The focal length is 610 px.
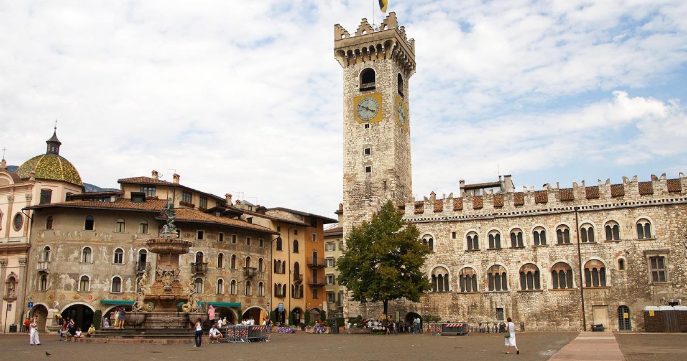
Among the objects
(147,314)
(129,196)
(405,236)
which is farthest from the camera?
(129,196)

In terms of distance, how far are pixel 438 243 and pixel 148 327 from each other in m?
29.1

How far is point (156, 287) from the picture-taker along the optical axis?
3029 centimetres

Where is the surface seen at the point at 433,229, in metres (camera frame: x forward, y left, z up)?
(52.88, -7.70, -4.25)

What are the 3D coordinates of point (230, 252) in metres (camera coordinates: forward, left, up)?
(54.77, 10.02, -6.39)

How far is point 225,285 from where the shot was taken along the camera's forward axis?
176 ft

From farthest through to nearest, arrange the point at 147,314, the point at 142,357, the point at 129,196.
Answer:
the point at 129,196 → the point at 147,314 → the point at 142,357

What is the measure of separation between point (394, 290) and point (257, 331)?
636 inches

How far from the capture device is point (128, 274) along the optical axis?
50025 millimetres

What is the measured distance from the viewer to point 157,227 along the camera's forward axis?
51995 mm

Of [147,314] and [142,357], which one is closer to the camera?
[142,357]

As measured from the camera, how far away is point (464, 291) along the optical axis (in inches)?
2000

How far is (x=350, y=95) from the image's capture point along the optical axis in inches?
2400

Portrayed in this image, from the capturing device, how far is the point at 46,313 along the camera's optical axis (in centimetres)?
4779

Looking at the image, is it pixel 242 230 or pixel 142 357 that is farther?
pixel 242 230

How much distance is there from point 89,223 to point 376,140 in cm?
2635

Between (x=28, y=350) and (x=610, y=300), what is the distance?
128 feet

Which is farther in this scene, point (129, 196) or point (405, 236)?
point (129, 196)

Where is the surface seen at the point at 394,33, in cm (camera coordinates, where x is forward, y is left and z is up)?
(5989, -498, 1431)

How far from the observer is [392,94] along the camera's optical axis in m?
58.9

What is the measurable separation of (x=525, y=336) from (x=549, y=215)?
1403 cm

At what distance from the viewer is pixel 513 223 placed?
50068 mm

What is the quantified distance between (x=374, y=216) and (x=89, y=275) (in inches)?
913
